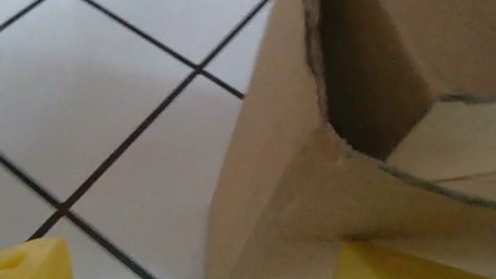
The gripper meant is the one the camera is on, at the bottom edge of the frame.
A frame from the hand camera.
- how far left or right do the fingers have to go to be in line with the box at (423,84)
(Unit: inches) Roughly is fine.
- Roughly 1 in right.
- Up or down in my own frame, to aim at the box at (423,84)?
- Up, in its own frame.
